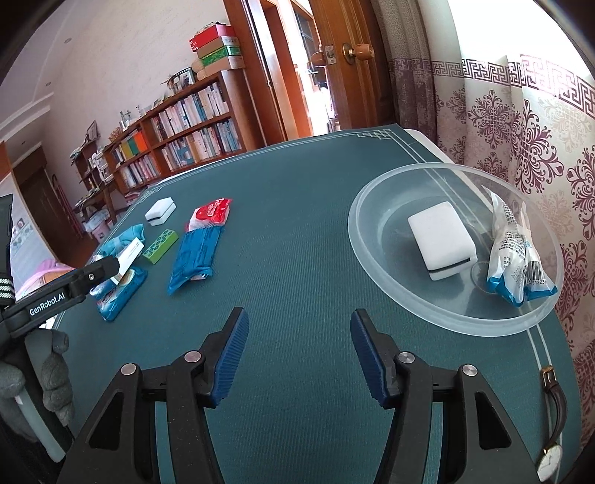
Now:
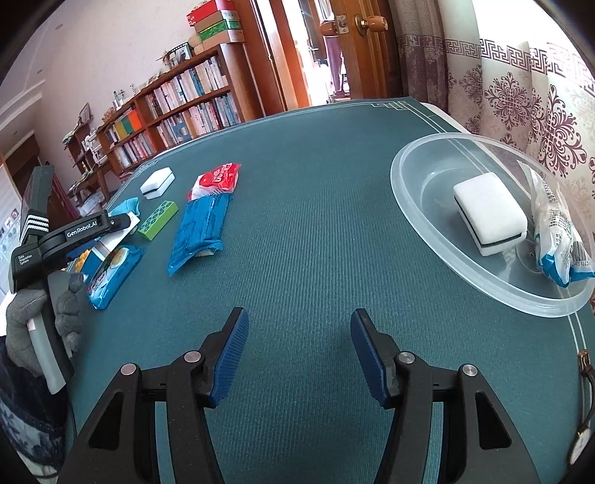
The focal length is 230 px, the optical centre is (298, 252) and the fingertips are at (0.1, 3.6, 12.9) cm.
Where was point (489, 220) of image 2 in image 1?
[437, 248]
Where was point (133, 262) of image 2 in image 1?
[138, 282]
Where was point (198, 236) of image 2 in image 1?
[192, 263]
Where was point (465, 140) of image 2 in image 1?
[433, 168]
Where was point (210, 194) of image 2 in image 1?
[204, 227]
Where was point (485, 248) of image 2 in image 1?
[433, 273]
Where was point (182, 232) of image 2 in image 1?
[180, 259]
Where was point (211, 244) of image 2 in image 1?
[203, 271]
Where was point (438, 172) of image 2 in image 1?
[404, 202]
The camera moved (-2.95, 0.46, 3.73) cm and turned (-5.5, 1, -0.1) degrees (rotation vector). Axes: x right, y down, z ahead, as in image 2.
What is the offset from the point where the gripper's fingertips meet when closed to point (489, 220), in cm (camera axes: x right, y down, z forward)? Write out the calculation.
Same point in image 1: (437, 248)
Lens distortion: too large to triangulate
Depth by eye ≈ 11.7 cm
Right of the camera ≈ 13.4 cm
Down from the camera ≈ -2.2 cm
From the fingertips = (right, down, depth) − fingertips = (13.4, -2.2, 11.7) − (0.1, 3.6, 12.9) = (13.3, -5.8, -1.2) cm
Between the fingers? no
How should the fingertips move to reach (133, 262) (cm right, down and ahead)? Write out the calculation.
Same point in image 1: (138, 282)
Lens distortion: too large to triangulate
Depth by eye ≈ 21.8 cm
Right of the camera ≈ -19.4 cm
Down from the camera ≈ 1.2 cm
From the fingertips = (right, down, depth) − fingertips = (-19.4, 1.2, 21.8) − (0.1, 3.6, 12.9) = (-19.5, -2.4, 8.9) cm
Between the fingers? no
